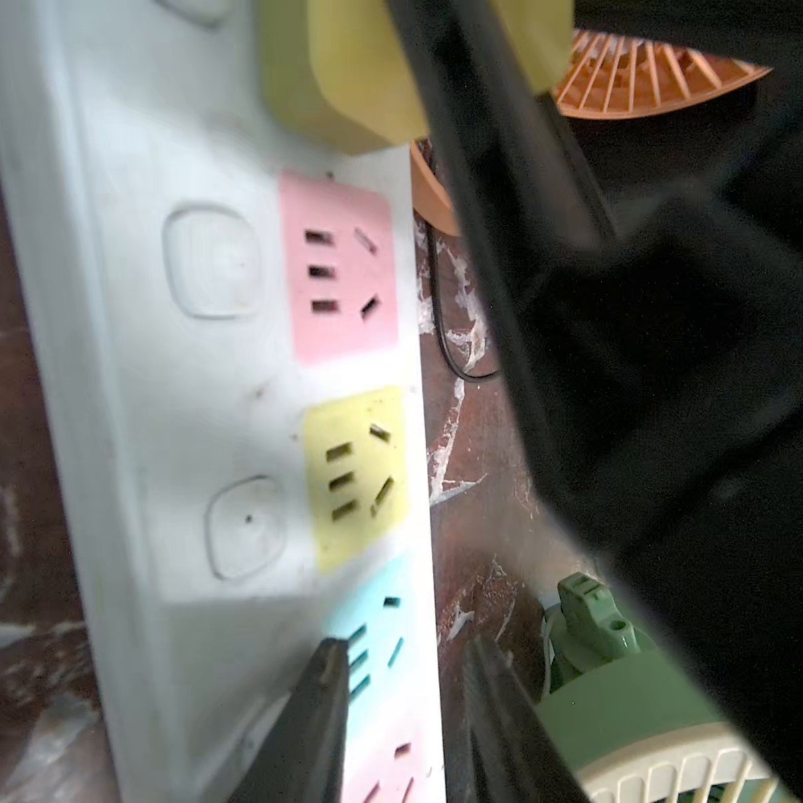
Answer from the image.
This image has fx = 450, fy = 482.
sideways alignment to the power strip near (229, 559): Left: 30 mm.
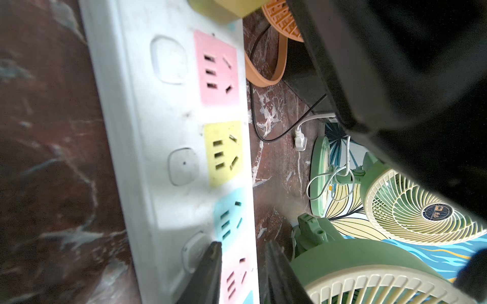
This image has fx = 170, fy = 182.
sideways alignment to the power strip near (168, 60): Left: 31 mm.
